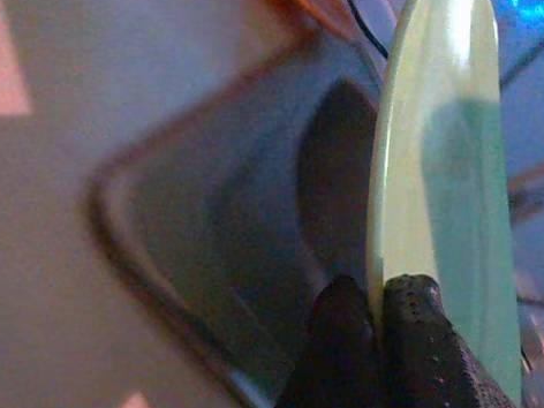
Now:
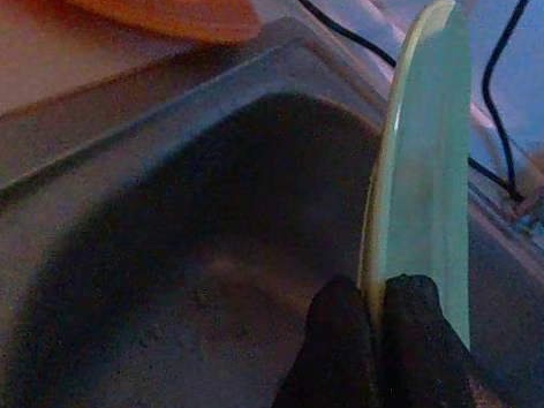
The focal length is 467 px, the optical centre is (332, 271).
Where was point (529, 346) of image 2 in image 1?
hidden
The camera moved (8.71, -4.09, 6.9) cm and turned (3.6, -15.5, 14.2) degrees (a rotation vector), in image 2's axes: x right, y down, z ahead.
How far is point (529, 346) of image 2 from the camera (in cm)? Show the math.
Match in image 1: hidden, so can't triangulate
Depth ≈ 40.4 cm
